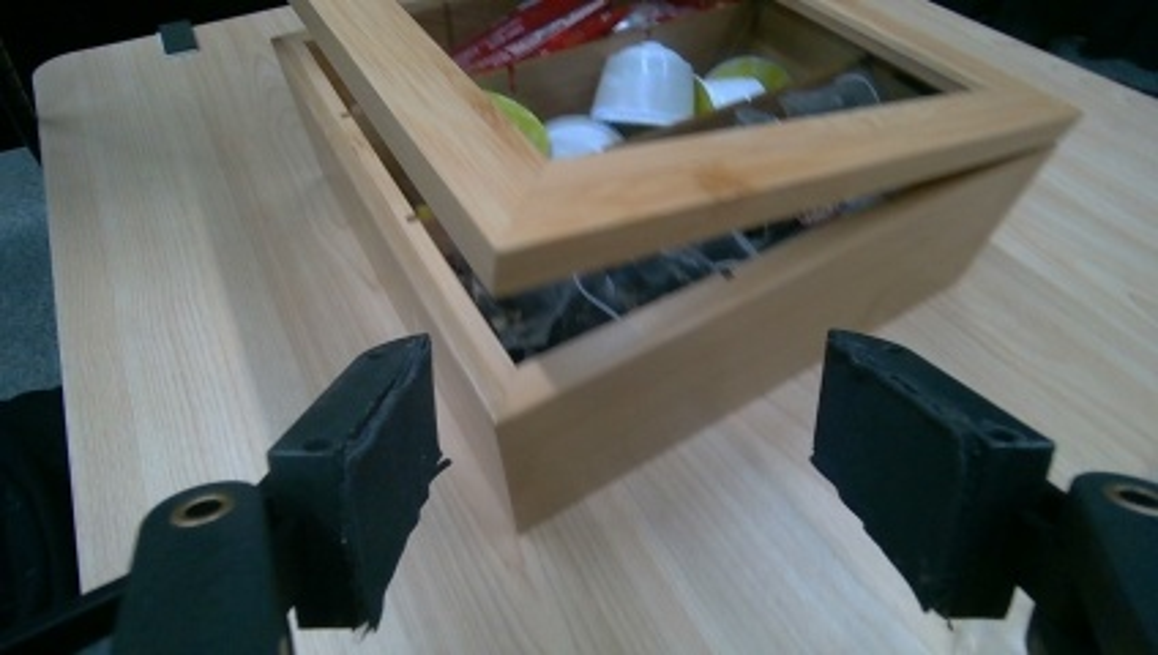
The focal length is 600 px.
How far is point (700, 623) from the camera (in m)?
0.181
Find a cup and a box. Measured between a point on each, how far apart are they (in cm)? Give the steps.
Cup: at (645, 96), depth ~ 24.4 cm
Box: at (572, 413), depth ~ 15.9 cm
Difference in the image plane ~ 12.2 cm
Depth difference = 24.4 - 15.9 = 8.5 cm
Distance = sqrt(difference in the image plane**2 + depth difference**2) = sqrt(12.2**2 + 8.5**2) = 14.9 cm
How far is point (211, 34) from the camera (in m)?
0.420
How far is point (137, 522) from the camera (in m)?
0.200
